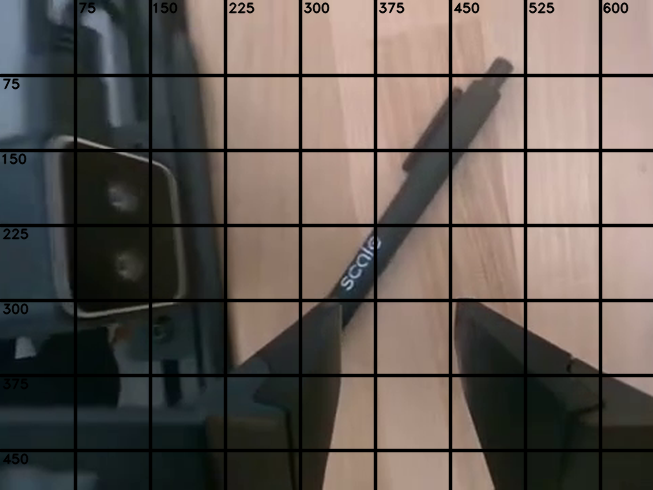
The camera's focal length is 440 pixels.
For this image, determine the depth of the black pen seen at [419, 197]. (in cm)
Roughly 13.1 cm.
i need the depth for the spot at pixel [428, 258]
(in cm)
Roughly 13.5 cm.
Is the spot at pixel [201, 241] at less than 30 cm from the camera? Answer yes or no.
Yes.
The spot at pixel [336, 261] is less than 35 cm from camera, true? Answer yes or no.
Yes.
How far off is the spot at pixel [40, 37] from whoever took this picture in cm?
Roughly 11.4 cm.
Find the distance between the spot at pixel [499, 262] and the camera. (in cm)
Roughly 13.1 cm.
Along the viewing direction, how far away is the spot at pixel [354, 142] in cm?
Roughly 14.0 cm.
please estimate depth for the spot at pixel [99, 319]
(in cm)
Roughly 10.6 cm.
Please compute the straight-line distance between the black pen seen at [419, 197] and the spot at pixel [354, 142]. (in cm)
Roughly 2.8 cm.
